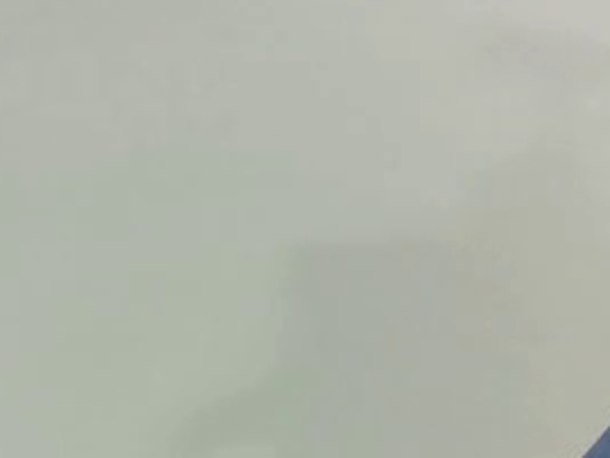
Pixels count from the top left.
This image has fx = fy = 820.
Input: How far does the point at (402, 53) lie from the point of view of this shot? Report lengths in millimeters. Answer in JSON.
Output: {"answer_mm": 396}
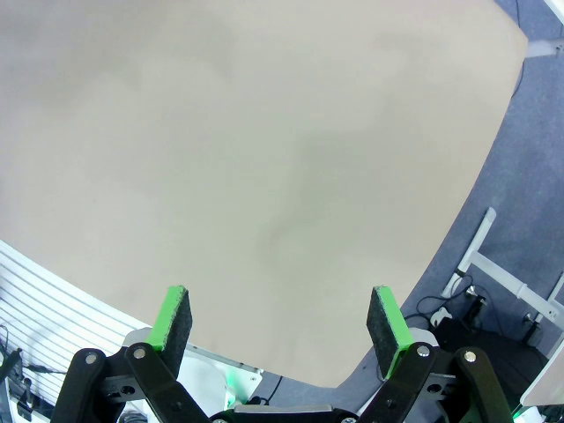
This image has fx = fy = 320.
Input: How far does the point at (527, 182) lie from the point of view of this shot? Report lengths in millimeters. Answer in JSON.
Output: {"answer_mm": 1343}
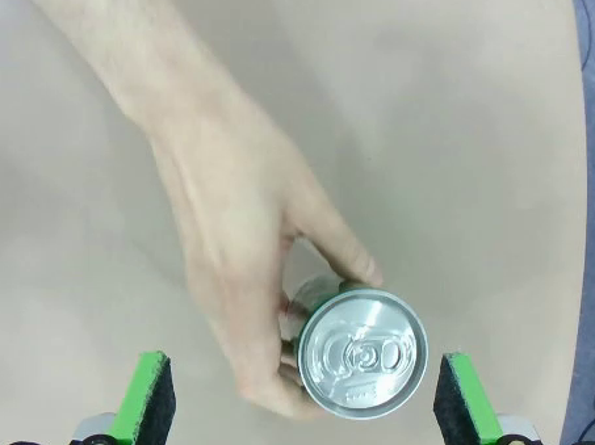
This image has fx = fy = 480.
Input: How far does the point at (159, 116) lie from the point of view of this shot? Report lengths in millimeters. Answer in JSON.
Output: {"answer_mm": 189}
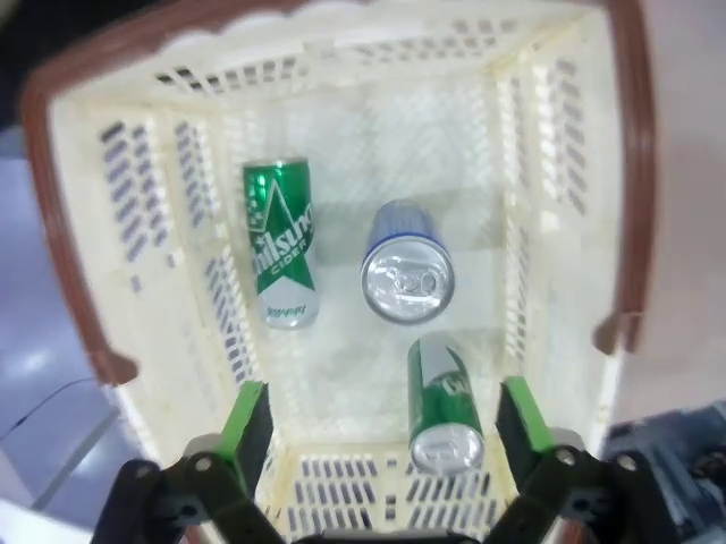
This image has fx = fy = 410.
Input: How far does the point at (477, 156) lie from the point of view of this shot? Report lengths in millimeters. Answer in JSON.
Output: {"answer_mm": 314}
